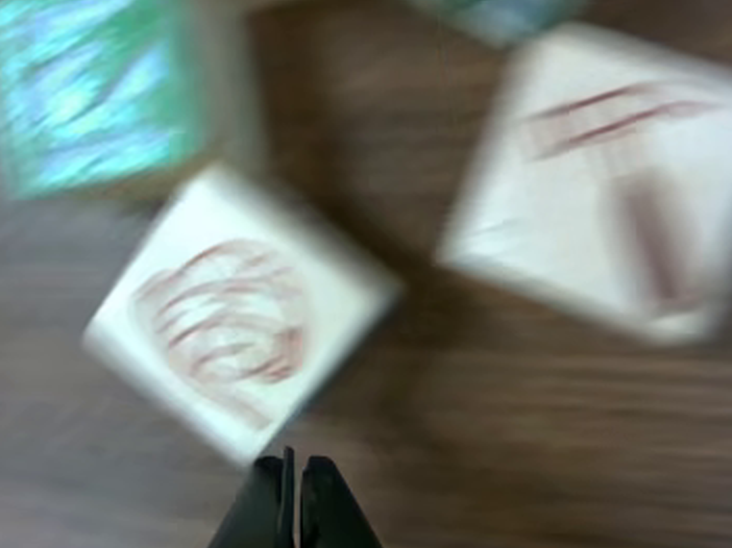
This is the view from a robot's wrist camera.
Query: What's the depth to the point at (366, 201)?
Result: 11.6 cm, roughly.
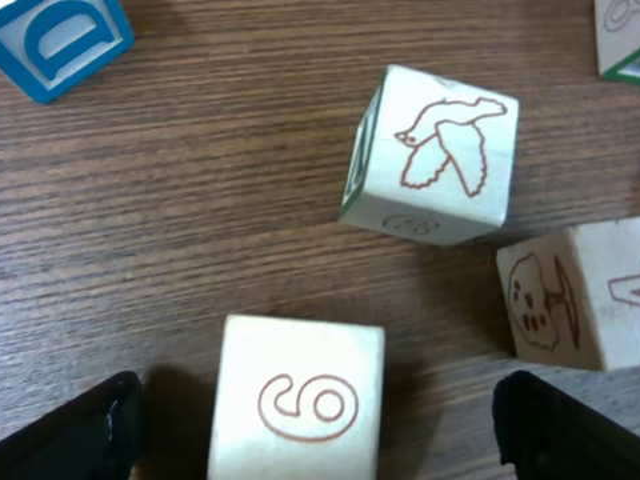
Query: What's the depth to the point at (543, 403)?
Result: 7.9 cm, roughly.
